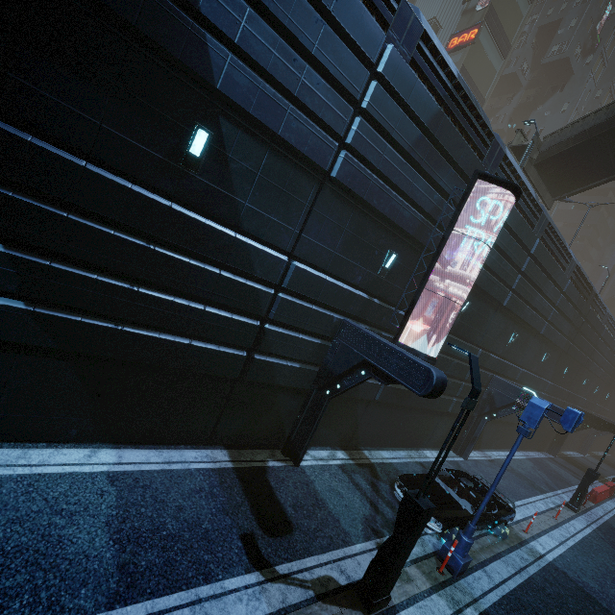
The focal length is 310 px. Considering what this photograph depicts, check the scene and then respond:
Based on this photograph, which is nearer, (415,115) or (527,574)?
(415,115)

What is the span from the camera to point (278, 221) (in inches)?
311

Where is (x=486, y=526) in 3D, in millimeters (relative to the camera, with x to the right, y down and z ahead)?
(6192, 7554, 10625)

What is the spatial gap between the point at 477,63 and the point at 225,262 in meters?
39.1

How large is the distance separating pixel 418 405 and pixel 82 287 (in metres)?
13.2

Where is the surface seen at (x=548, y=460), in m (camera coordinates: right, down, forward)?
(19.81, 12.62, 25.31)

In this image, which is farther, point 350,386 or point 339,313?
point 339,313

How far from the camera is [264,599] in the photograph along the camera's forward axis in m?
5.66

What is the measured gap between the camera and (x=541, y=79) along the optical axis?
1633 inches

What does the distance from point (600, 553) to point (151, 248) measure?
69.2 feet

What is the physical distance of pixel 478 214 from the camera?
11.8m

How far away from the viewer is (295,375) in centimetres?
958

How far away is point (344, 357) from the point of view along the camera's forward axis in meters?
9.26

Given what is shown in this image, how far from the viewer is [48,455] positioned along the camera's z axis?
6512mm

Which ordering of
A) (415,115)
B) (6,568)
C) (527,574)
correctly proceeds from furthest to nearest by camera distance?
(527,574) > (415,115) > (6,568)

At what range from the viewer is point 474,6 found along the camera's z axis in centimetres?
3077

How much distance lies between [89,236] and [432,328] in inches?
461

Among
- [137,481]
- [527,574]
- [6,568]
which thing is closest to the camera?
[6,568]

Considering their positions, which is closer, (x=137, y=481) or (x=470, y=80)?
(x=137, y=481)

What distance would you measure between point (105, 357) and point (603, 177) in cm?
2752

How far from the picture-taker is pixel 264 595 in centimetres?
572

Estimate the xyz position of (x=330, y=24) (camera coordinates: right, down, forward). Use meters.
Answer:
(0.51, -6.42, 6.98)

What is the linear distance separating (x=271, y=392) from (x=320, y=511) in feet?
11.4
